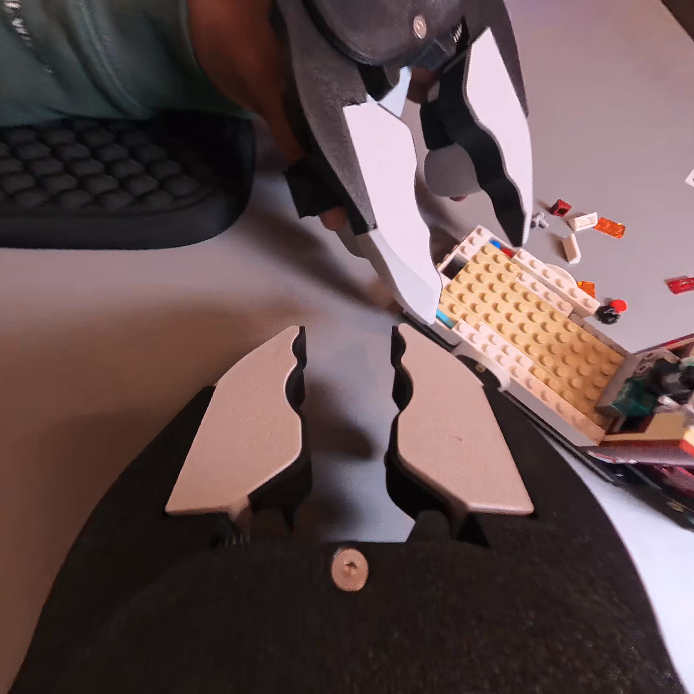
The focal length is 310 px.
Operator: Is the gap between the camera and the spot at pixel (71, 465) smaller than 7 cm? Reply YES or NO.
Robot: NO
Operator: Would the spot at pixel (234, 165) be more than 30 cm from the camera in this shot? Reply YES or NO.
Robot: NO
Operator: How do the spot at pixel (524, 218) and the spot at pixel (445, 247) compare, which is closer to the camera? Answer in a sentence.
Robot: The spot at pixel (524, 218) is closest.
